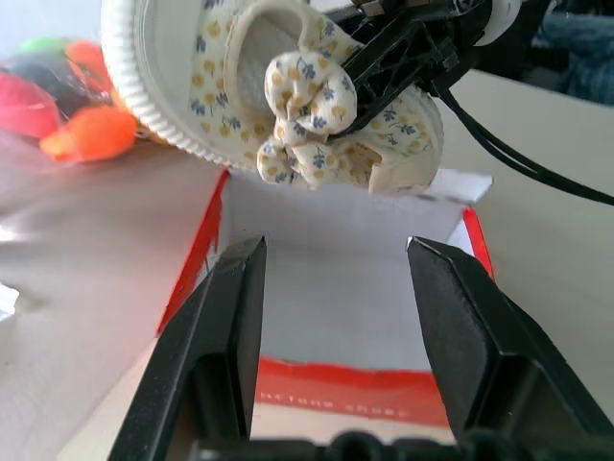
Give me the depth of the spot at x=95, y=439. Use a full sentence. Judging by eye, the spot at x=95, y=439 is 21.6 cm from the camera.
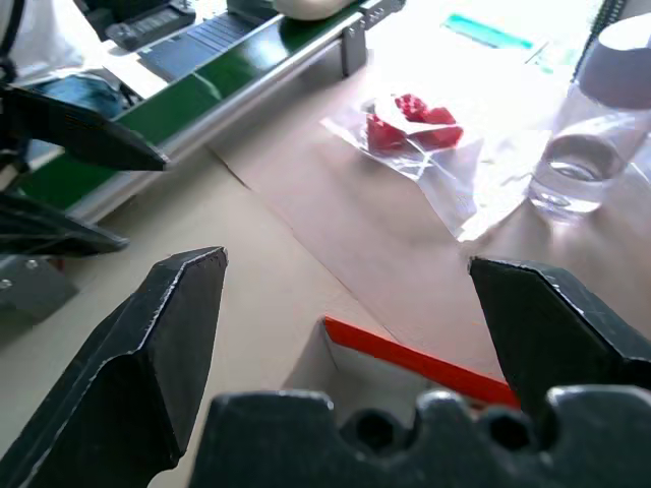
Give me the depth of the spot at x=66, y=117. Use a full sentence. Judging by eye, the spot at x=66, y=117 is 18.6 cm from the camera.
